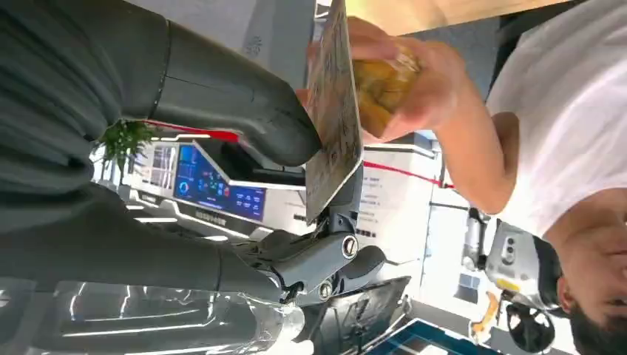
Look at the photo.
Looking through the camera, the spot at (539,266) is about 1.39 m away.
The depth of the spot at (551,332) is 1.45 m.
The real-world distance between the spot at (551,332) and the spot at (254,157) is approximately 1.56 m.
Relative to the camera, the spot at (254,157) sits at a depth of 1.25 m.
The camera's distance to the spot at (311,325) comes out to 2.39 m.
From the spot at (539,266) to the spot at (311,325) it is 1.58 m.
